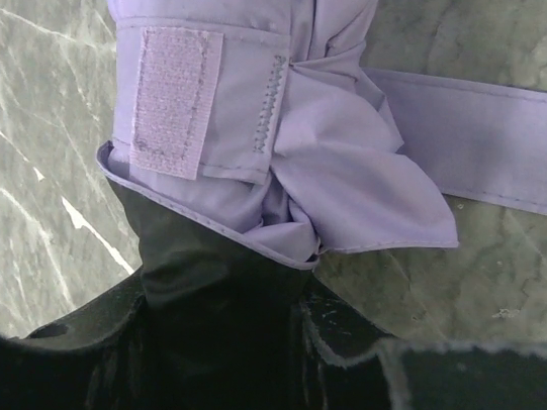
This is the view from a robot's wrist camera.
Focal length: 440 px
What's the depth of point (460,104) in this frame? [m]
around 0.114 metres
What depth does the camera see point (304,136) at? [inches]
around 3.5 inches
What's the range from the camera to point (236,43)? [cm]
around 8.3 centimetres
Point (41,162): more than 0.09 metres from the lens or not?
yes
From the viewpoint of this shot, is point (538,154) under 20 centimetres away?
yes
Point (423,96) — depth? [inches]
around 4.7 inches
